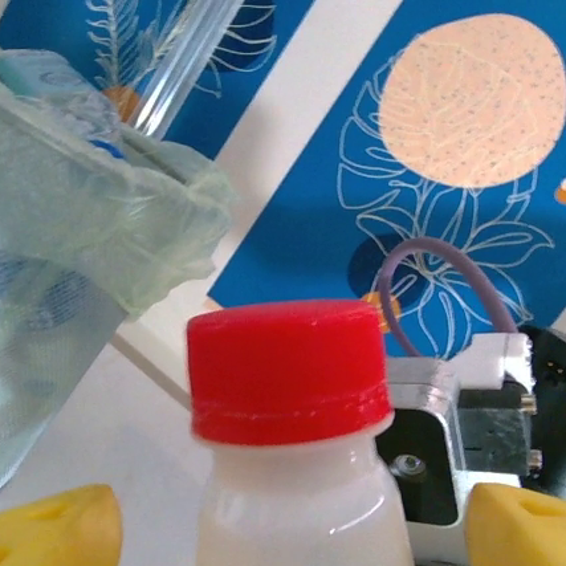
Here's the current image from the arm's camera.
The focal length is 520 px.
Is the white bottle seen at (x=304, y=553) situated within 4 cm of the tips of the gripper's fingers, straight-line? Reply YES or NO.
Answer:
YES
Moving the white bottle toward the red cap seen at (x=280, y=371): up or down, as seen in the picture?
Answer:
Up
